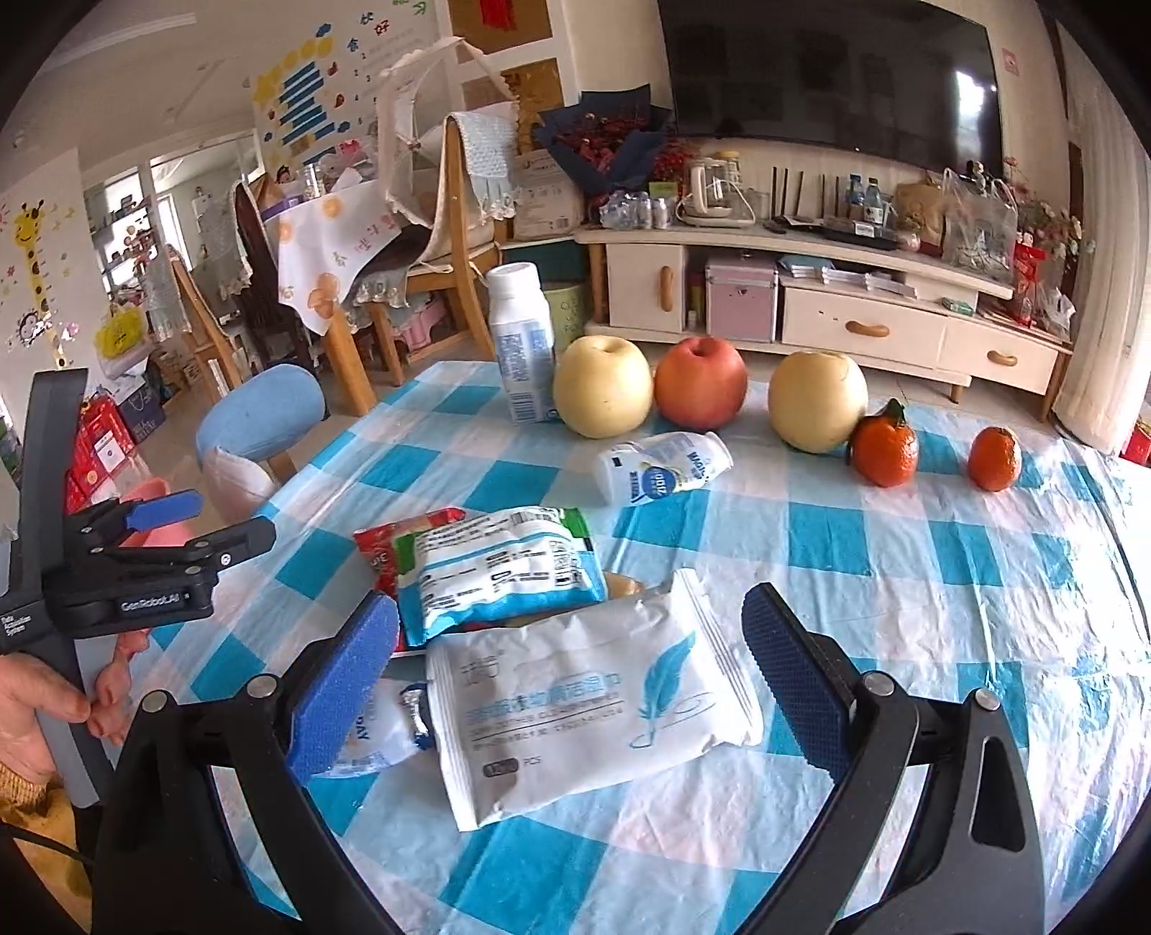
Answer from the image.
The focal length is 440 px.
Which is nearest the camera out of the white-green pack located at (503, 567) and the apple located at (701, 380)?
the white-green pack
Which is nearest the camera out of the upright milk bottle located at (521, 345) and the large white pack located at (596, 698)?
the large white pack
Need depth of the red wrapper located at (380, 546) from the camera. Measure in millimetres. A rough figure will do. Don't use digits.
two hundred forty-nine millimetres
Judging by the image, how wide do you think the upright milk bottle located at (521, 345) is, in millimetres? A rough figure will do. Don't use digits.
forty-eight millimetres
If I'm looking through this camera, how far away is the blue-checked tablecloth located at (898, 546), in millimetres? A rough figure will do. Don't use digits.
two hundred twenty millimetres
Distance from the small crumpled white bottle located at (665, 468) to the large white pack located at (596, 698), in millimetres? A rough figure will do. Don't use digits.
one hundred fifty-four millimetres
